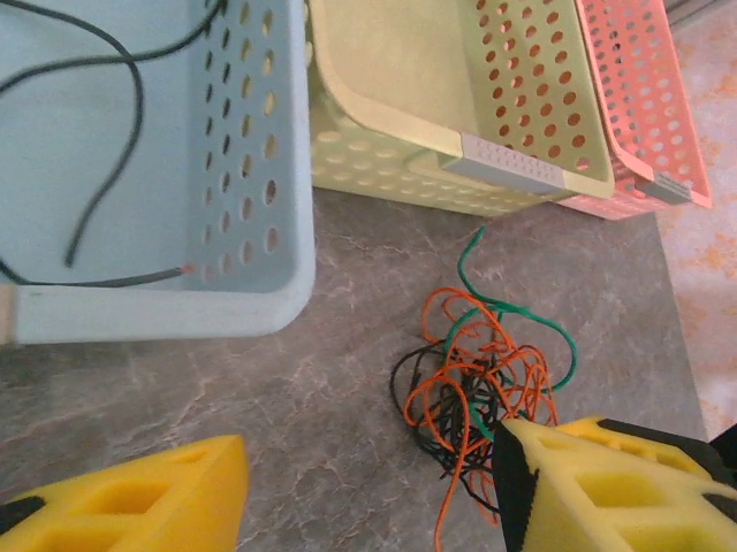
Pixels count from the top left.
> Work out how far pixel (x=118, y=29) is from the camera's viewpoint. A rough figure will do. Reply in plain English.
That's 18 cm.
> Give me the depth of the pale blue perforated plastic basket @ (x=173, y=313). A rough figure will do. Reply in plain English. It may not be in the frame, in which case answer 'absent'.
Estimated at 10 cm.
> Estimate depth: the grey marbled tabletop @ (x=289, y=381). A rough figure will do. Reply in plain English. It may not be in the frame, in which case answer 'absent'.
Its depth is about 20 cm.
